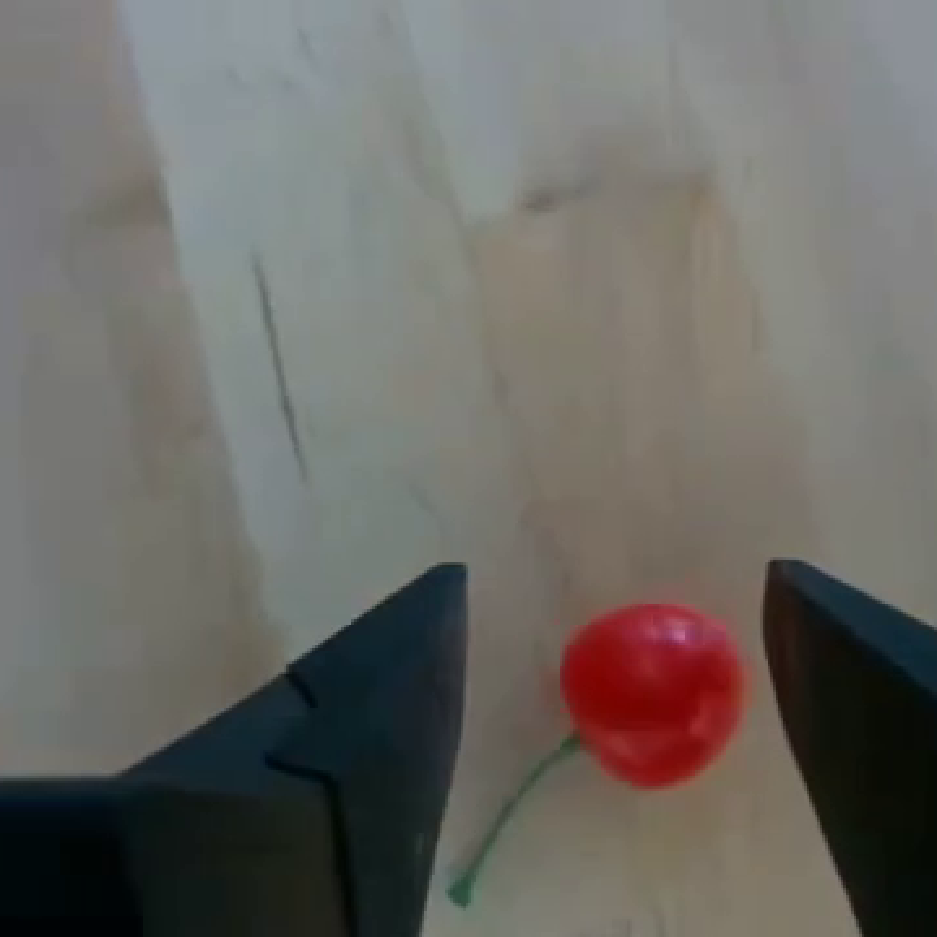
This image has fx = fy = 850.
For alignment with the small red cherry-like fruit at <649, 672>, how much vertical motion in the tool frame does the gripper need? Reply in plain English.
Around 0.013 m down, I think.
How far sideways must you move the gripper to be aligned with the small red cherry-like fruit at <649, 672>? Reply in plain English.
About 0.002 m to the right, I think.
